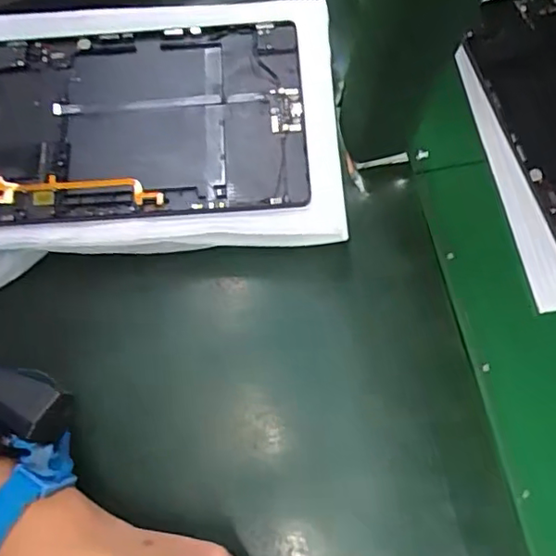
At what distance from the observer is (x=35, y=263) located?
42.9 centimetres

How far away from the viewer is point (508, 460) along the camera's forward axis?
15.38 inches

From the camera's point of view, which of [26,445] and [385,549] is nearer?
[26,445]

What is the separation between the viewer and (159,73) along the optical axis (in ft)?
1.522

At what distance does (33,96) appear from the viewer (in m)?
0.457

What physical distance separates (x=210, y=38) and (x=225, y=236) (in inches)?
6.78

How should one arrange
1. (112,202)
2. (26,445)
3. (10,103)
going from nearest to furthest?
(26,445) < (112,202) < (10,103)

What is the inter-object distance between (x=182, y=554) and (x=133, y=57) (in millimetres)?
363

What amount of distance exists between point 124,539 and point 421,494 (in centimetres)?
18.6

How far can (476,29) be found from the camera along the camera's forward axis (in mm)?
504

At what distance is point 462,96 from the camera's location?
387 millimetres

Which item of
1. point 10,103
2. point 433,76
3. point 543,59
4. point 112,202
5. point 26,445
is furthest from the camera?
point 543,59

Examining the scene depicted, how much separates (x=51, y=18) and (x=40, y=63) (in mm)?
52

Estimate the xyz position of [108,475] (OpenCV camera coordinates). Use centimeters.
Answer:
(-10.9, 12.7, 38.0)

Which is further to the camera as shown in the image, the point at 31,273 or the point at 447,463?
the point at 31,273

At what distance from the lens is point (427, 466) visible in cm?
38.8

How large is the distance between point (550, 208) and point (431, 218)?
0.300 feet

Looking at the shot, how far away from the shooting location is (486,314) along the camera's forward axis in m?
0.423

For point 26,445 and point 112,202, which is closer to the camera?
point 26,445

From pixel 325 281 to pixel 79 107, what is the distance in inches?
9.05

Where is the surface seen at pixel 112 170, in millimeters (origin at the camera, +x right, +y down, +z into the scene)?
(-120, -78, 432)

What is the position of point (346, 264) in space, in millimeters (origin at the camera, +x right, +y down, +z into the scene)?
(48, -9, 422)

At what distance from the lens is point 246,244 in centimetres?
41.2
